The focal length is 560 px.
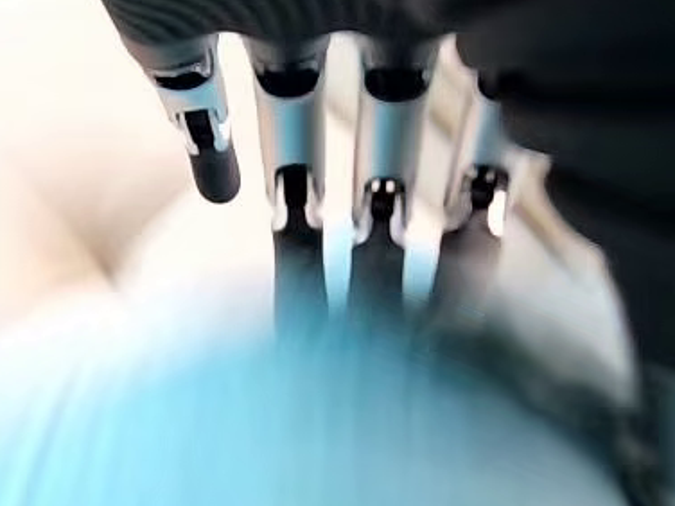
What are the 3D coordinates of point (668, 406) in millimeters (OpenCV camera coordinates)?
(49, 23, 78)

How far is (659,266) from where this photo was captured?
6.1 centimetres

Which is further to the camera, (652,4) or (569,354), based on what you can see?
(569,354)

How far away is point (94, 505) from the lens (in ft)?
0.346

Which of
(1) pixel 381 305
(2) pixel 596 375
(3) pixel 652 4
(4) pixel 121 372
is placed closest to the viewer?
(3) pixel 652 4

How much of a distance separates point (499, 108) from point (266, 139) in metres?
0.091

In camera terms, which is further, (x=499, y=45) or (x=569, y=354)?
(x=569, y=354)

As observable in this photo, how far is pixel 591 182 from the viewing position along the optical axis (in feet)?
0.203

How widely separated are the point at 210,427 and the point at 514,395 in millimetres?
57

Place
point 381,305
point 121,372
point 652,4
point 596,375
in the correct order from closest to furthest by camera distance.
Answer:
point 652,4
point 596,375
point 381,305
point 121,372

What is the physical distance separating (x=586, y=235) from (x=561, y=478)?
50mm

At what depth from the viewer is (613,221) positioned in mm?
62

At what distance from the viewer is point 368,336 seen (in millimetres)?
122

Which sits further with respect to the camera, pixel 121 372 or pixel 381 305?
pixel 121 372

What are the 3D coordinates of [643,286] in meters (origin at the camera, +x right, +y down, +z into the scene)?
(0.037, 0.004, 0.065)

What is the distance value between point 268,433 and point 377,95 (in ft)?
0.244

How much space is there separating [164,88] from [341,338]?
0.065m

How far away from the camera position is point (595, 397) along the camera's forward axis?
9.5cm

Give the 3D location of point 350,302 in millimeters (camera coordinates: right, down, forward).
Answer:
(3, 12, 132)

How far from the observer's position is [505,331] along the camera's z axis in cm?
10.8

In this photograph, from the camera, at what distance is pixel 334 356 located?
11.7 centimetres

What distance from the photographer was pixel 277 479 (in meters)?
0.095
